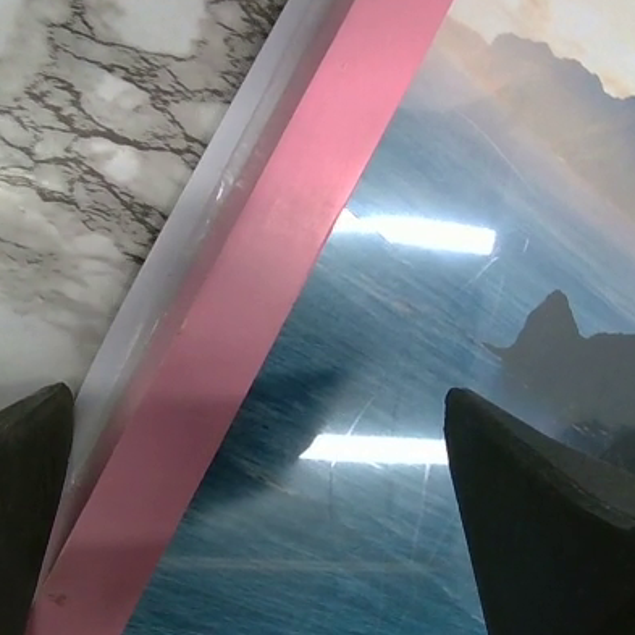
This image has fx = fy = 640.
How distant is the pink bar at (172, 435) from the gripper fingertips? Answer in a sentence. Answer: Distance from the claw tips to the pink bar is estimated at 2.1 centimetres.
